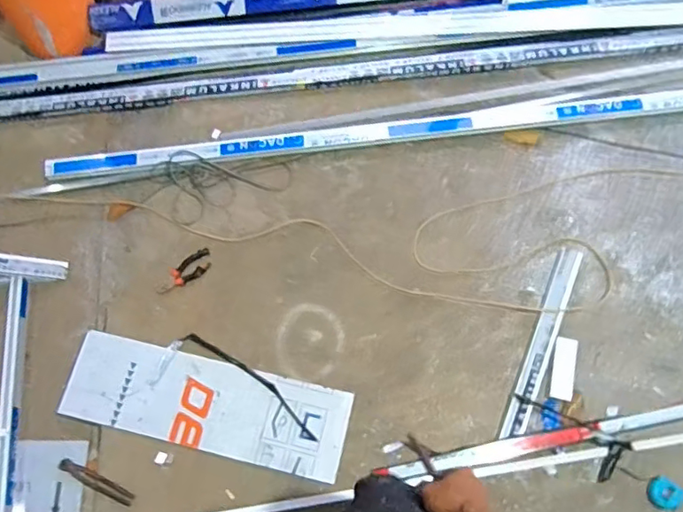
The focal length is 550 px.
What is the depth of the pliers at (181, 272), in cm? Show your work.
Opposite edges: (159, 293), (210, 261)
True span parallel to the image plane ≈ 17.1 cm
Span in pixels = sqrt((210 - 159)^2 + (293 - 261)^2) = 60 px
Depth = focal length * true span / span in pixels = 550 * 17.1 / 60 = 156.8 cm
